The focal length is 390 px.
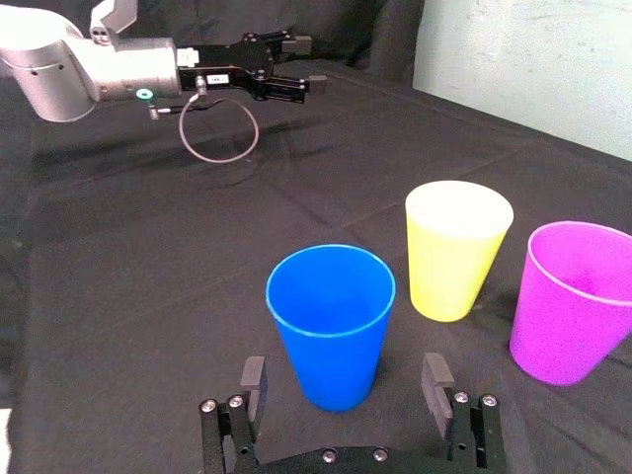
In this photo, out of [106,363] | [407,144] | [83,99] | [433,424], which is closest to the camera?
[433,424]

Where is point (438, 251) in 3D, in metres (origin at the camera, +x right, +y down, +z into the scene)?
(0.069, 0.005, 0.226)

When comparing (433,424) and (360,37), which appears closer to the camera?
(433,424)

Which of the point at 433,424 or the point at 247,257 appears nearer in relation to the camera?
the point at 433,424

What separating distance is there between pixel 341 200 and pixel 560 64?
600mm

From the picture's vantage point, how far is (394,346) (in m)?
0.260

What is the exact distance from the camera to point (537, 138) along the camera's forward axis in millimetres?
494

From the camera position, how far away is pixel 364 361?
0.193 m

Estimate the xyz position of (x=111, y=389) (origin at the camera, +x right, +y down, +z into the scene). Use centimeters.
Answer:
(-13.3, 9.3, 24.6)

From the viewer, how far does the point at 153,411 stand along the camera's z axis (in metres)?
0.233

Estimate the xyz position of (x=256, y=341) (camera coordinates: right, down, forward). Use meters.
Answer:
(-0.044, 0.068, 0.270)

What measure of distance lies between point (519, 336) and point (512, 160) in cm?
29.2

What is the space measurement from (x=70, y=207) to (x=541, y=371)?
1.535ft

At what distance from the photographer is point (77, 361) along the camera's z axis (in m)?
0.264

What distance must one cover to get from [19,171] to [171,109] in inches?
9.71

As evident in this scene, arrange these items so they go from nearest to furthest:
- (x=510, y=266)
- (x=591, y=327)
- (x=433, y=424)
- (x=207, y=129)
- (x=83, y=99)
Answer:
(x=591, y=327), (x=433, y=424), (x=510, y=266), (x=83, y=99), (x=207, y=129)

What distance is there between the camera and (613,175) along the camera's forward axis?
415mm

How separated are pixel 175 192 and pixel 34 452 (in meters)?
0.284

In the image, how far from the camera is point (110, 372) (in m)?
0.256

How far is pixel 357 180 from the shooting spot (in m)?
0.437

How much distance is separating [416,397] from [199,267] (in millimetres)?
205

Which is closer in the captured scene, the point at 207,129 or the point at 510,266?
the point at 510,266

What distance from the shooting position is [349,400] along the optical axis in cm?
21.7
